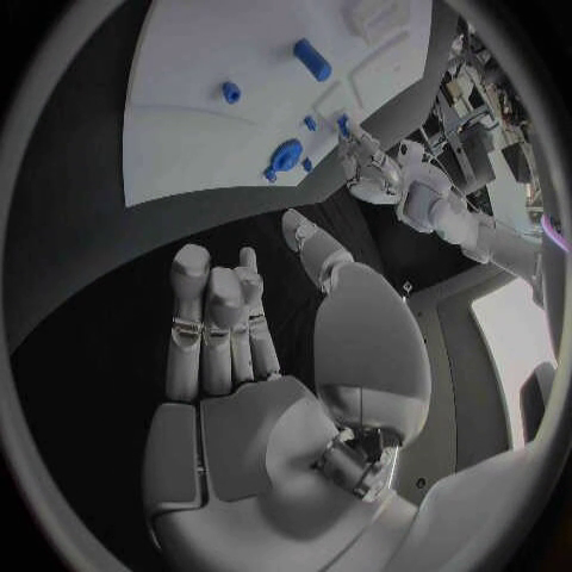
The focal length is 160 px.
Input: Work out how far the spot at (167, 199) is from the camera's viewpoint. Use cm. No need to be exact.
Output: 18 cm
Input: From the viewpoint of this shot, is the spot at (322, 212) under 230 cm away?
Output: Yes
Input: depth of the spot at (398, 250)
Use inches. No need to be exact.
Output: 92 in
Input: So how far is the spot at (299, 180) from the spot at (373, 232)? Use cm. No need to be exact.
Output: 262 cm
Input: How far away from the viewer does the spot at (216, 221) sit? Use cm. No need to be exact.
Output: 33 cm
